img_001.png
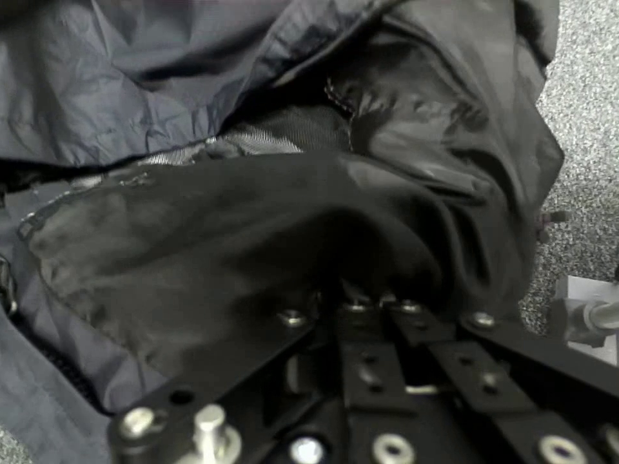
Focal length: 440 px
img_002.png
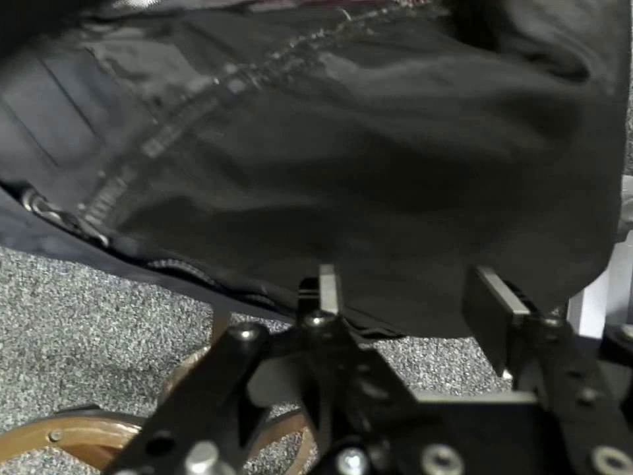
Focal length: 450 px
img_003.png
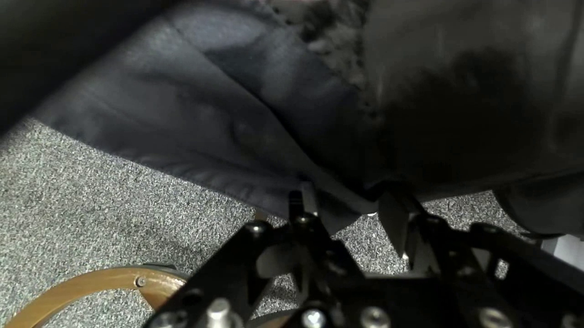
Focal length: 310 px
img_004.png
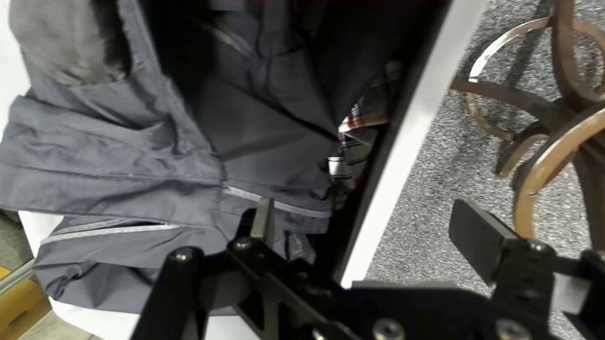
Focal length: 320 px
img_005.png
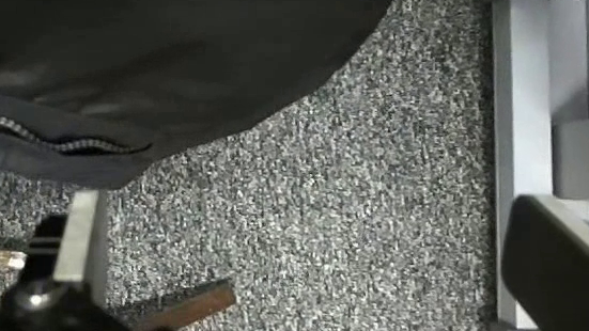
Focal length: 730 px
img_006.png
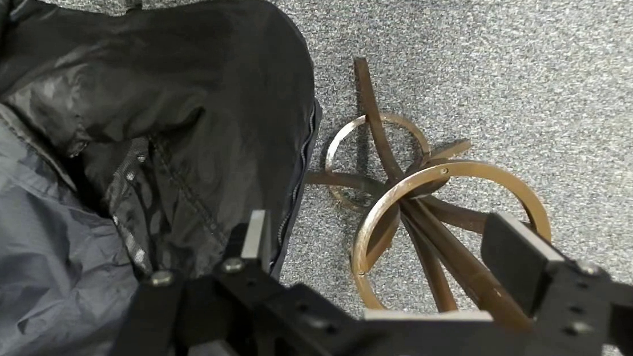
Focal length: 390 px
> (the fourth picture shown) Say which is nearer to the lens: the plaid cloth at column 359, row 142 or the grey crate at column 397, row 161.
grey crate
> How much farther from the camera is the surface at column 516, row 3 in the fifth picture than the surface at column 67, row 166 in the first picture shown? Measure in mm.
535
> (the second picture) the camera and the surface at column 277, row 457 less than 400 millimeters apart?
No
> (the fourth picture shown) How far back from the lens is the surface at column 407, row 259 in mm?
1149
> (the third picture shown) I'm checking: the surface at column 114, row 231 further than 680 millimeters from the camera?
Yes
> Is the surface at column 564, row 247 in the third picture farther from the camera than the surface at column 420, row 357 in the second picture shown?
No
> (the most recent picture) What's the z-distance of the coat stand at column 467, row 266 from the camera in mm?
510
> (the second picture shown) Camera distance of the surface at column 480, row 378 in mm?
844
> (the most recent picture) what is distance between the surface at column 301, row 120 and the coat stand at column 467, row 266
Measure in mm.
288
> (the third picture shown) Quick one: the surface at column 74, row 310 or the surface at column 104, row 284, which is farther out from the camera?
surface at column 74, row 310
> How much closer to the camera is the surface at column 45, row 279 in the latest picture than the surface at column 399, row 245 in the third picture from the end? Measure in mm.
725
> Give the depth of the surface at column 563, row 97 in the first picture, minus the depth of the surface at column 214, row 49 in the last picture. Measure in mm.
746
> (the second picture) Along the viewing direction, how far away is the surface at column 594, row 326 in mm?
766
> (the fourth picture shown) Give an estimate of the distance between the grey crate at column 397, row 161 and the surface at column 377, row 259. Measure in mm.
1067
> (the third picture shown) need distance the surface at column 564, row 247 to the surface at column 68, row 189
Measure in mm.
1243
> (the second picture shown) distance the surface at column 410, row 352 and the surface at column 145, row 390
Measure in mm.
508
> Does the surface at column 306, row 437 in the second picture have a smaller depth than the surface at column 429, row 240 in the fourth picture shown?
Yes
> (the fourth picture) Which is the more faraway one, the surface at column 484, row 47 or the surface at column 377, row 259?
surface at column 377, row 259
